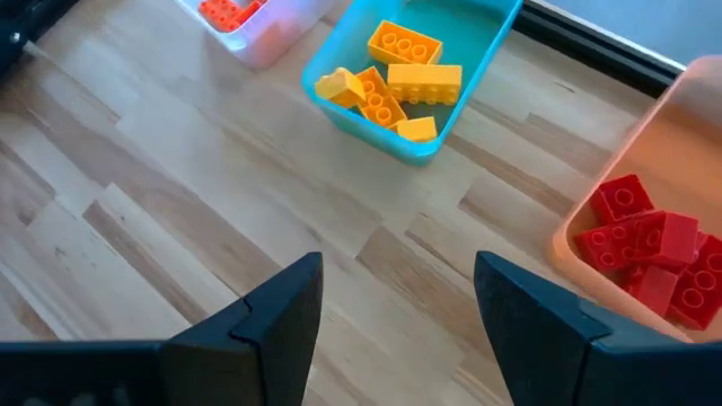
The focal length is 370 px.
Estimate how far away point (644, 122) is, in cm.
25.8
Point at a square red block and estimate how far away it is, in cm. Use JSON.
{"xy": [605, 243], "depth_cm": 27.6}
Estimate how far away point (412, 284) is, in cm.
30.8
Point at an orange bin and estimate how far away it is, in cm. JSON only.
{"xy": [670, 152], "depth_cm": 31.0}
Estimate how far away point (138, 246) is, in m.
0.35
